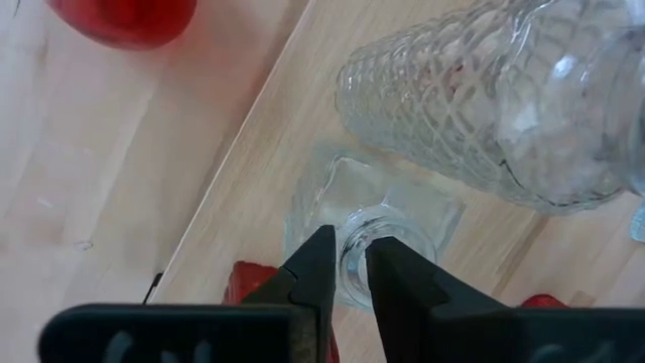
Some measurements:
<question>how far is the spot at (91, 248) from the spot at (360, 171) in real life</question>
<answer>175 millimeters.</answer>
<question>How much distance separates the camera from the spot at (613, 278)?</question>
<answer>328 millimeters.</answer>
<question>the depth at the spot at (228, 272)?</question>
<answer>182 millimeters.</answer>
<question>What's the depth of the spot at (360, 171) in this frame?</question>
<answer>184 millimeters.</answer>
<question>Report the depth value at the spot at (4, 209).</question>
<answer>187 millimeters.</answer>
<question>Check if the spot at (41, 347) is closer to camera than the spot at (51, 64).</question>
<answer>Yep.</answer>
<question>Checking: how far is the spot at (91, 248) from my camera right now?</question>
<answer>204 millimeters.</answer>
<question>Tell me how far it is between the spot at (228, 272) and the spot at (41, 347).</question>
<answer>153 millimeters.</answer>
